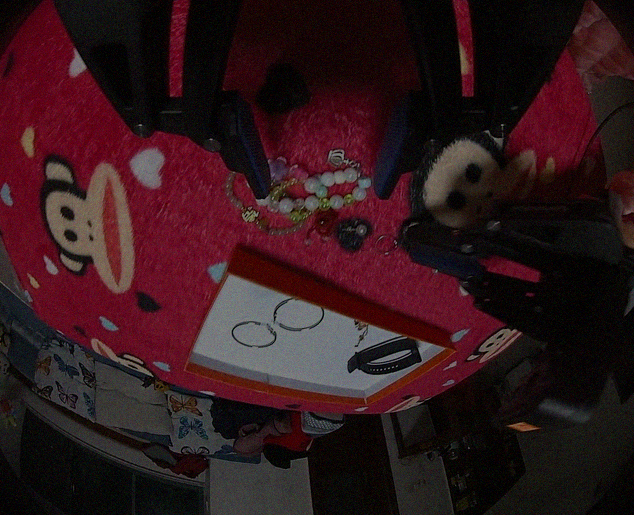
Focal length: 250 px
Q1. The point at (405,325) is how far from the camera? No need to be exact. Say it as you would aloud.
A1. Two hundred forty-five millimetres

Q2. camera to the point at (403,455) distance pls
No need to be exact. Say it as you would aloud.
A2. One thousand seven hundred seventy-five millimetres

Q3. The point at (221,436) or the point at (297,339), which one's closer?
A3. The point at (297,339)

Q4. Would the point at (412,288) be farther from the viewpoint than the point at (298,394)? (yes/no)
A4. No

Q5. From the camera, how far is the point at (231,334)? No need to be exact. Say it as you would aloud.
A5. Two hundred fifty-two millimetres

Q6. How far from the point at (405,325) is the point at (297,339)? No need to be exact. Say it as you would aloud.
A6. One hundred eighteen millimetres

